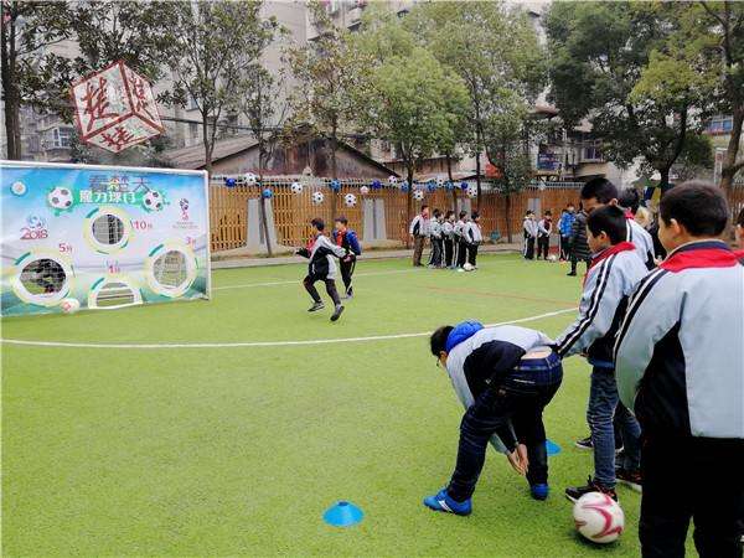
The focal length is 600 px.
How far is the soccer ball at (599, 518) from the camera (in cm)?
308.6
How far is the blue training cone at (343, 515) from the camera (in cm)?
334.0
